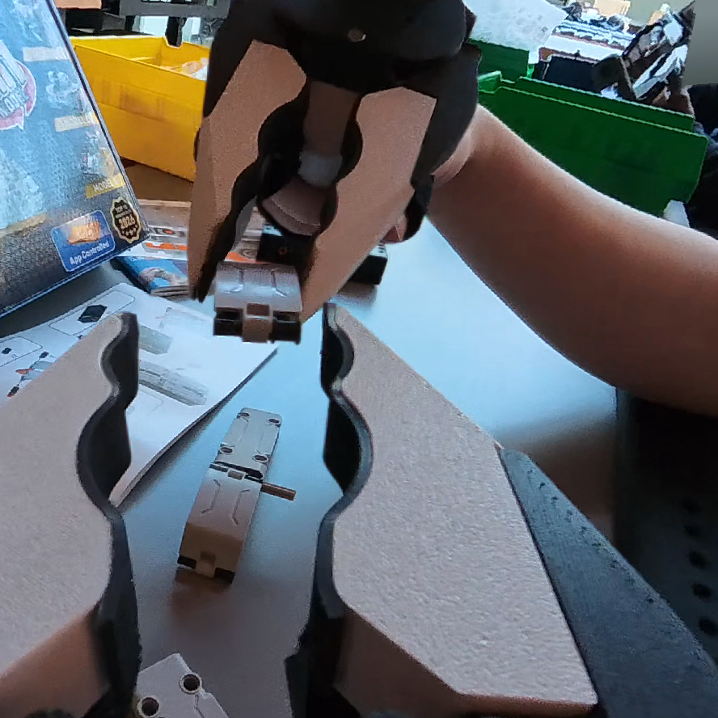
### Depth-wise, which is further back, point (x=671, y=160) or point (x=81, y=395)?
Point (x=671, y=160)

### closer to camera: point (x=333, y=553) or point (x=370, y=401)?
Point (x=333, y=553)

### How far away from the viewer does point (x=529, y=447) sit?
40.7 centimetres

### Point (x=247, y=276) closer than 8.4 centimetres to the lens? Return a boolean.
False

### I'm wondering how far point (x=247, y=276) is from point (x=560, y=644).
14.4 centimetres

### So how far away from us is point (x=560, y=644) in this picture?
7.2 centimetres

